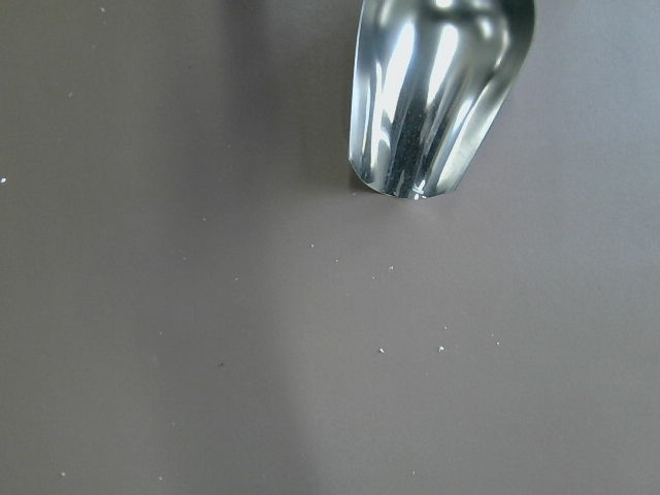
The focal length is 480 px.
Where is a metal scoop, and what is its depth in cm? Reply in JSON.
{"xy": [438, 62], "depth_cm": 28.1}
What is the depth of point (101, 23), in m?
0.301
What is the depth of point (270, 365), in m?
0.318
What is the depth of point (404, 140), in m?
0.290
